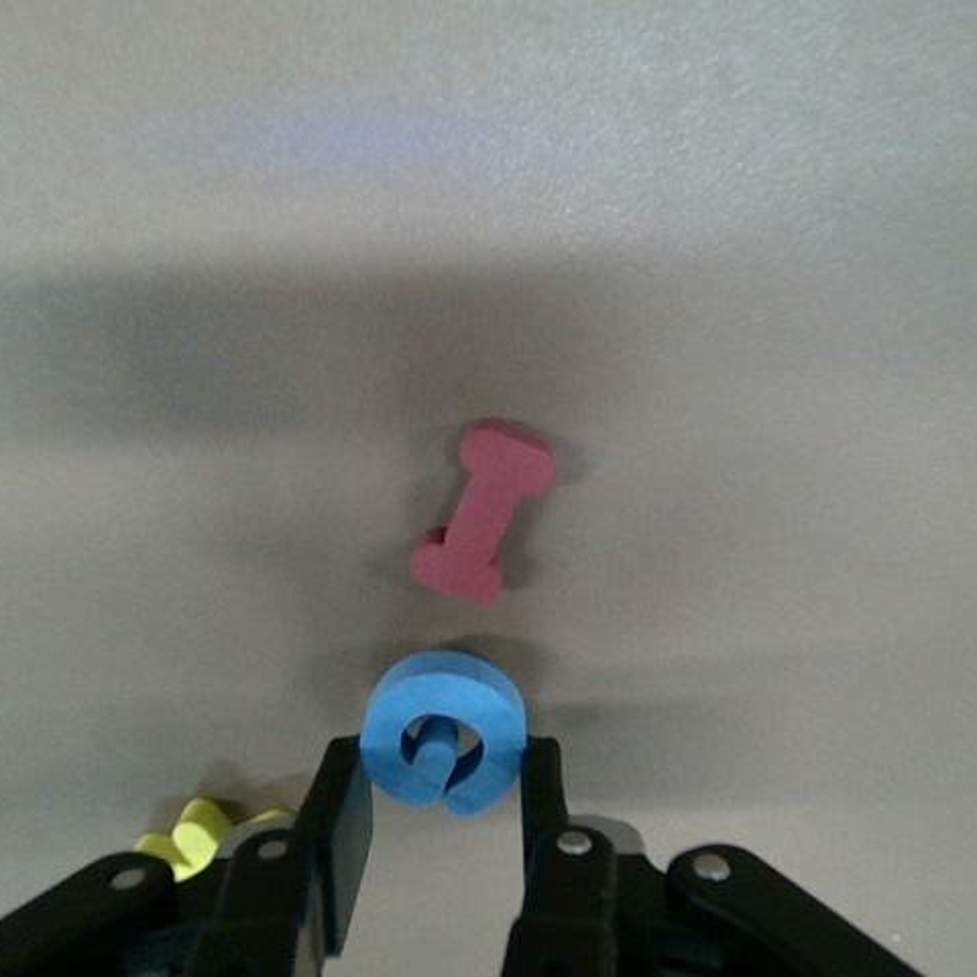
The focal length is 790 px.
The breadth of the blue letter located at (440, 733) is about 1.2 inches.
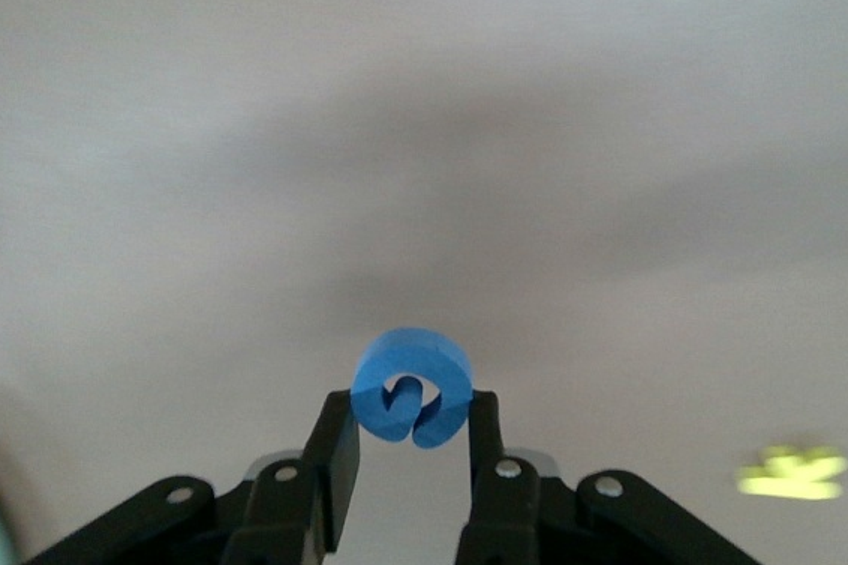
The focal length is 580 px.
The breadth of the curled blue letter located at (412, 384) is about 1.2 inches.
